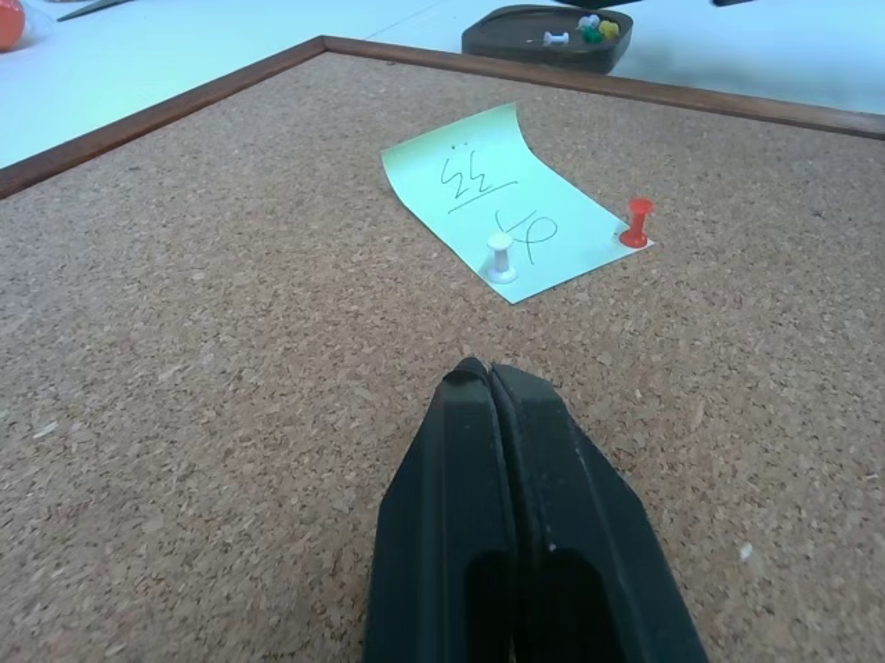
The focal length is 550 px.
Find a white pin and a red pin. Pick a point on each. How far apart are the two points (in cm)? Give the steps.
White pin: pixel (501, 257), depth ≈ 14.3 cm
Red pin: pixel (636, 221), depth ≈ 14.9 cm
Offset in the image plane ≈ 4.0 cm
Depth offset = 14.9 - 14.3 = 0.6 cm
Straight-line distance = sqrt(offset in the image plane^2 + depth offset^2) = sqrt(4.0^2 + 0.6^2) = 4.0 cm
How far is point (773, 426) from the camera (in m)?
0.107
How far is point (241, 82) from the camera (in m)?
0.261
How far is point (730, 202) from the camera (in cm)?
16.6
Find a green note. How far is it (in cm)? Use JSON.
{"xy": [506, 200], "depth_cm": 17.2}
